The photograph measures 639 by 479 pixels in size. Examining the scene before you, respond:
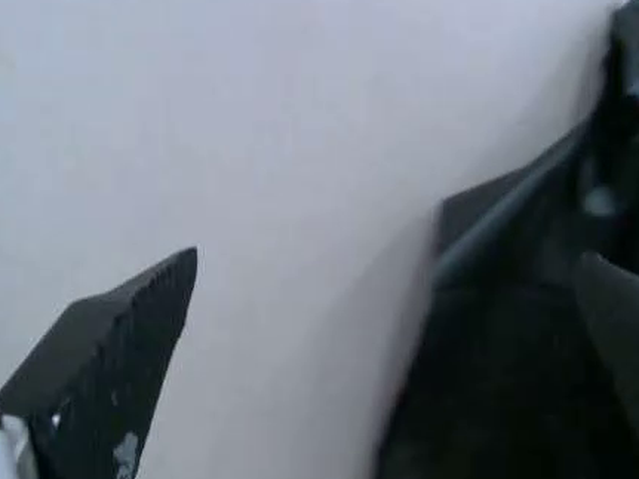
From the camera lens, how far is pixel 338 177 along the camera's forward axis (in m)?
0.385

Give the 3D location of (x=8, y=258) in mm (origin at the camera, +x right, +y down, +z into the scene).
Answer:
(-248, 12, 397)

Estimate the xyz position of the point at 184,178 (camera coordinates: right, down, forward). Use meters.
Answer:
(-0.104, -0.035, 0.383)

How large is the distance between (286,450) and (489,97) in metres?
0.296

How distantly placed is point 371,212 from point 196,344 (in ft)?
0.570

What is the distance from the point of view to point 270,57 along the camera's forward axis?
36.1 cm

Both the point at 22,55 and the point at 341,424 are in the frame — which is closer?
the point at 22,55

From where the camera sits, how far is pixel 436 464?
0.439 metres

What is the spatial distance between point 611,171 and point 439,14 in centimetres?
16.2

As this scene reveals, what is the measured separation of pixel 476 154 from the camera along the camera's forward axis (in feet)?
1.256

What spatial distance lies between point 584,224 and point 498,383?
12.5 cm

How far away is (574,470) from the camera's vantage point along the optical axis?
431mm

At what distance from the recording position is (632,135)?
353mm

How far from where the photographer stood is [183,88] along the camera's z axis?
0.365m

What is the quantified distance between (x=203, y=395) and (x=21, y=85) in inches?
9.08

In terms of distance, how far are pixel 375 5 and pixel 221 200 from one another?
162 millimetres

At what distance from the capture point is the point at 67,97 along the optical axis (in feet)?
1.197

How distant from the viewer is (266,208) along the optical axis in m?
0.390

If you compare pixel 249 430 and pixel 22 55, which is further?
pixel 249 430

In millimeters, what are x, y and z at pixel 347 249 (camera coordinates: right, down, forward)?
(24, 7, 401)
